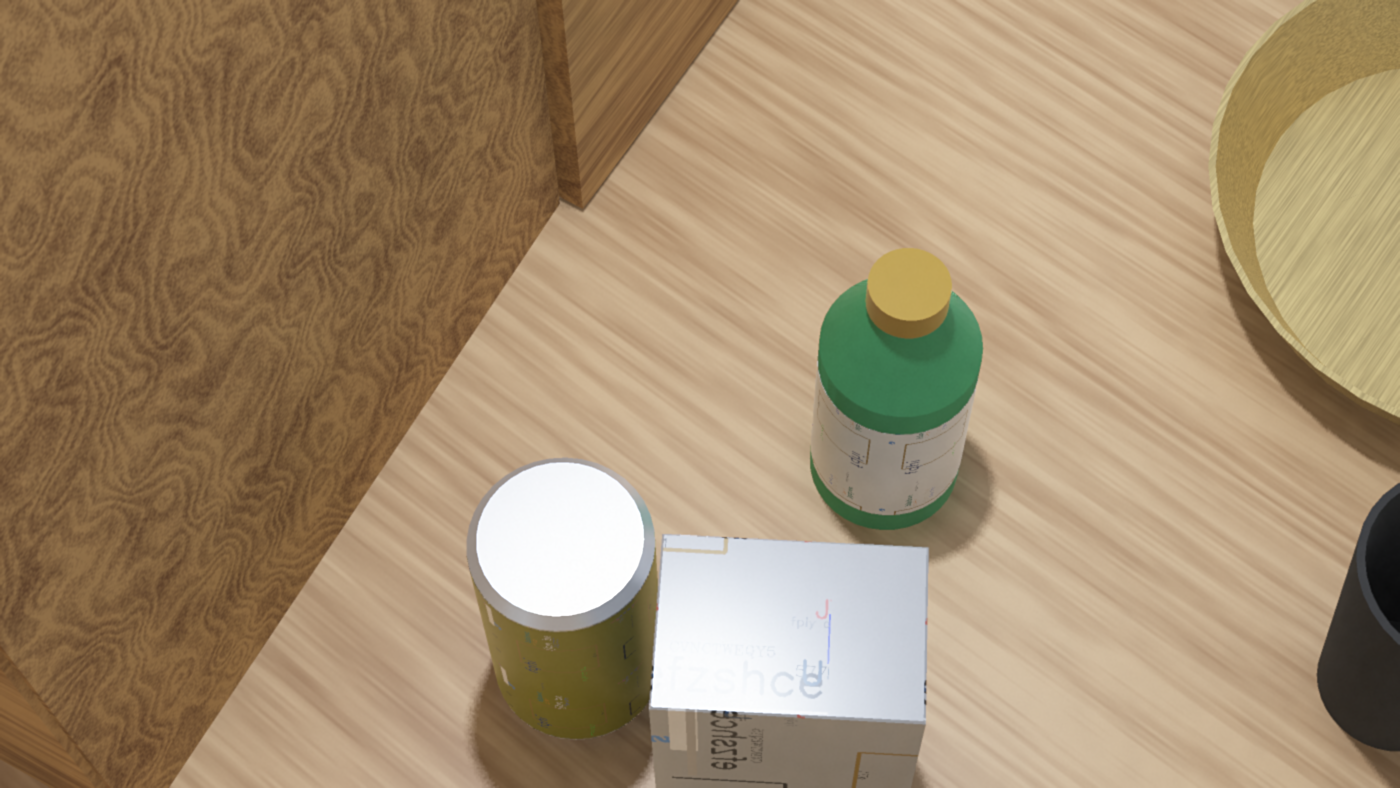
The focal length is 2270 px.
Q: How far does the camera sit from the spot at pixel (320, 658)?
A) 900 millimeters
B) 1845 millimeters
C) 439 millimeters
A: A
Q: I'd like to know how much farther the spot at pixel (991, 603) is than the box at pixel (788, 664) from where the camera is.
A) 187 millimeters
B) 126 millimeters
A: A
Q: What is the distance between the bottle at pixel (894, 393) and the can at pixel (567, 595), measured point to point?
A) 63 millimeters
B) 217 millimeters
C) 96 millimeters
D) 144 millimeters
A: D
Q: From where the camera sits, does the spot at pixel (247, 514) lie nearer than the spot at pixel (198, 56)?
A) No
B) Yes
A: A
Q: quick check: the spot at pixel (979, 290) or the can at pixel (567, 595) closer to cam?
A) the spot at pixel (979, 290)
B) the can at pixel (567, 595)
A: B
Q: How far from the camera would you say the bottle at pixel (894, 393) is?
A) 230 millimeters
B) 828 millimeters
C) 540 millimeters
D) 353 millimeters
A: B
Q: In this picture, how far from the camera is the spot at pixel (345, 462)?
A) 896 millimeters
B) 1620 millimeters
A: A
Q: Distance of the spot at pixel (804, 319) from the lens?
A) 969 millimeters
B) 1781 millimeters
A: A
